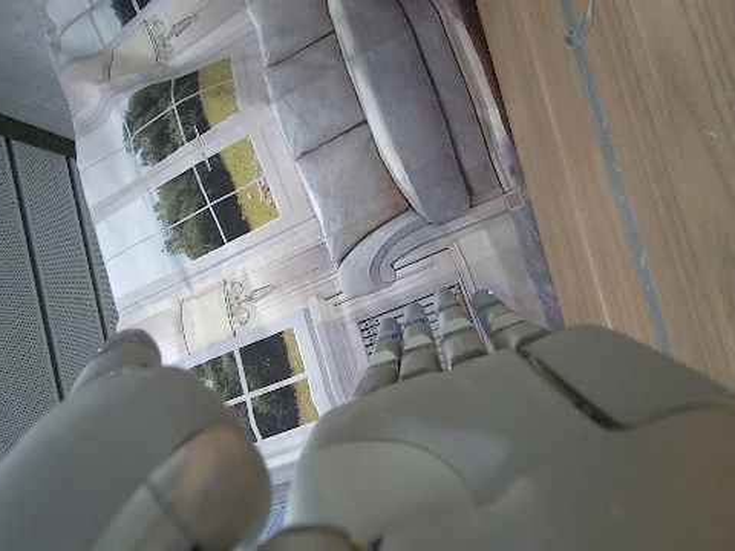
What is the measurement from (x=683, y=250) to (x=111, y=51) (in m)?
1.050

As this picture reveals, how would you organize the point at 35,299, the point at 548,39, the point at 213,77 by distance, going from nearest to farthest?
the point at 548,39 < the point at 213,77 < the point at 35,299

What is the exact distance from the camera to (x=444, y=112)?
56.8 centimetres

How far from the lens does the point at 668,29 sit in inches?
7.82

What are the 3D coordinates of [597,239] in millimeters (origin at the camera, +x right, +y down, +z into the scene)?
(233, -33, 352)

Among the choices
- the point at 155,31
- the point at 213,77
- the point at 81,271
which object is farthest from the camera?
the point at 81,271

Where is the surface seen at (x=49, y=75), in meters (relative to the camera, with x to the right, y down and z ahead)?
(-1.044, -0.601, 1.112)

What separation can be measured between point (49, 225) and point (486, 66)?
1.513 m

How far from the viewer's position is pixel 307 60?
2.048 ft

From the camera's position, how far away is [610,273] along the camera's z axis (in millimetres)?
345

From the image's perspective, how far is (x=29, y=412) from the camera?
1.054 meters

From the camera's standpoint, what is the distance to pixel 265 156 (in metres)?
0.626

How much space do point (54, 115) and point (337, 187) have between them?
1.330 m

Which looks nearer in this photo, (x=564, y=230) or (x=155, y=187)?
(x=564, y=230)

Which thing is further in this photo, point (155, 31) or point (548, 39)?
point (155, 31)

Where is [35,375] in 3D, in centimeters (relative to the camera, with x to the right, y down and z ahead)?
(-109.2, 30.4, 109.0)

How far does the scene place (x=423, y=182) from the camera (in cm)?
57.7

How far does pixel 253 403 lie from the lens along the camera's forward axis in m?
0.622

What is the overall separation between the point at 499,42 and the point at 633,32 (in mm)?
329

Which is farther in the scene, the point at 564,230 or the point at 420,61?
the point at 420,61

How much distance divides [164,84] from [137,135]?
10.9cm

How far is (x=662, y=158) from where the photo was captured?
0.752ft

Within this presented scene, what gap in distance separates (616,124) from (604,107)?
0.021 metres
